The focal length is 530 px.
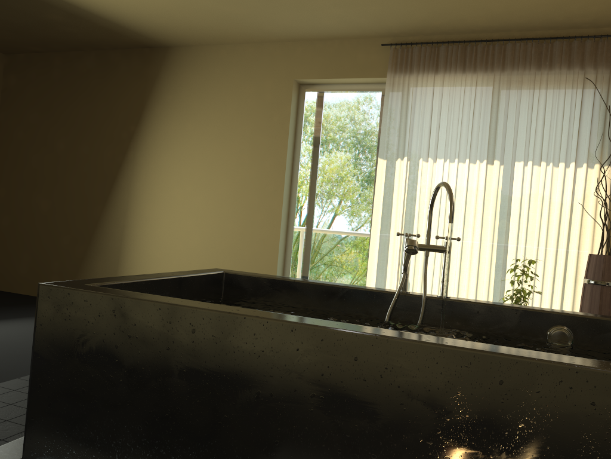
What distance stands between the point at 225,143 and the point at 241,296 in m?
2.84

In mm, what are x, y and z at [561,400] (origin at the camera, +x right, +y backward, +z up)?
(528, -1089, -367)

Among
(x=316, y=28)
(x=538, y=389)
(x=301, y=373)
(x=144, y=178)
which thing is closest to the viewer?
(x=538, y=389)

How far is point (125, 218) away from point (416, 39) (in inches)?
129

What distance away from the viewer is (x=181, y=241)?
5.12m

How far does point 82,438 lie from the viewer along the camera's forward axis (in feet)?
4.92

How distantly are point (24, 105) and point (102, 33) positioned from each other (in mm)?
1560

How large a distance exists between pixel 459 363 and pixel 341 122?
3836 millimetres

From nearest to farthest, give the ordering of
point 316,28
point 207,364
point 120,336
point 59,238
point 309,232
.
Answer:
point 207,364
point 120,336
point 316,28
point 309,232
point 59,238

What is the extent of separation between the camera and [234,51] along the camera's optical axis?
5011mm

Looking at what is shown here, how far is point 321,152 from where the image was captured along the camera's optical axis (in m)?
4.85

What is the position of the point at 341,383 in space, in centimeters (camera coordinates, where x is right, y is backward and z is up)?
(8, -125, -38)

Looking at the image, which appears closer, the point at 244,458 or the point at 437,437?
the point at 437,437

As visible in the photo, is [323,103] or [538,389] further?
[323,103]

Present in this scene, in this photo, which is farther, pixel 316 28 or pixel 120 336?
pixel 316 28

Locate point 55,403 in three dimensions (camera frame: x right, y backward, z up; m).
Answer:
(-0.73, -1.54, -0.53)

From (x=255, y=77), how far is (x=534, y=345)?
3763 mm

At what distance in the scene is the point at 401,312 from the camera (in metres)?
2.17

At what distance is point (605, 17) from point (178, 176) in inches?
149

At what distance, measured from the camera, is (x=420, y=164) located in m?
4.34

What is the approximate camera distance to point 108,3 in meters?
4.29

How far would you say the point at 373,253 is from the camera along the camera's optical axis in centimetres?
443

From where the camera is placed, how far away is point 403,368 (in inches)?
47.4
